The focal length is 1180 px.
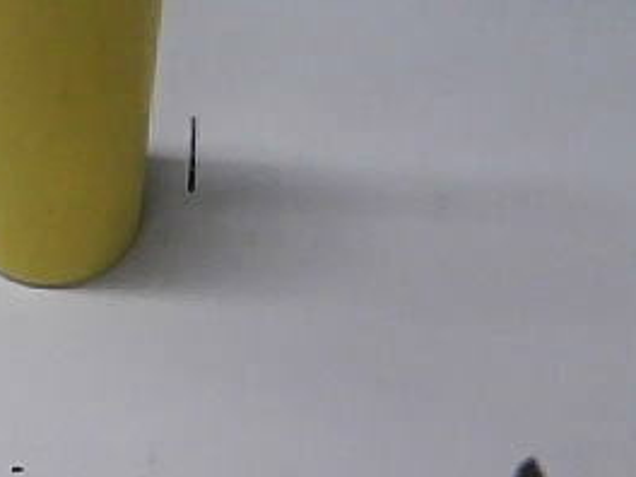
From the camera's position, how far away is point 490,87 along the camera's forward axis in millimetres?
498

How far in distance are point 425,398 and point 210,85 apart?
0.155 m

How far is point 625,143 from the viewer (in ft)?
1.613

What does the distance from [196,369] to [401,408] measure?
0.225ft

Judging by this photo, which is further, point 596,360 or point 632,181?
point 632,181

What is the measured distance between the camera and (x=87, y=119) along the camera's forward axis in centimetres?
33.0

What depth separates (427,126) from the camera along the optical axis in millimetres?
478

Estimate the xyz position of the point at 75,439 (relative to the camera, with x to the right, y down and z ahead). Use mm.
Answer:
(-75, 63, 364)

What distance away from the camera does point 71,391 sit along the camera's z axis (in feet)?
1.225

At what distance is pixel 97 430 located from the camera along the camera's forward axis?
1.204 feet

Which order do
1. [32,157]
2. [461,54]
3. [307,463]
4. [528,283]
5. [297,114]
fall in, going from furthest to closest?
[461,54]
[297,114]
[528,283]
[307,463]
[32,157]

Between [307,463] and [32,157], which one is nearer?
[32,157]

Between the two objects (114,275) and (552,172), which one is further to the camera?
(552,172)

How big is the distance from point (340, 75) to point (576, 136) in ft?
0.318

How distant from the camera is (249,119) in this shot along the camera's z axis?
46.3 centimetres

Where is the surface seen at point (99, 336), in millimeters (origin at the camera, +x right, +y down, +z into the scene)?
(-72, 32, 388)

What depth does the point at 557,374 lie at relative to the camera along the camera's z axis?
16.33 inches

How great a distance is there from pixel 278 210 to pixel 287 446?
98 mm

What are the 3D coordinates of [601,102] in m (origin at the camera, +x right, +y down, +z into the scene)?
(0.115, -0.055, 0.504)

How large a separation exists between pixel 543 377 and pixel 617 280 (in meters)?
0.055

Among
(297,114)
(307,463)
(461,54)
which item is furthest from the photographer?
(461,54)

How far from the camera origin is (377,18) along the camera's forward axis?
51.3 cm

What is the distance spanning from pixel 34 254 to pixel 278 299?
0.284ft
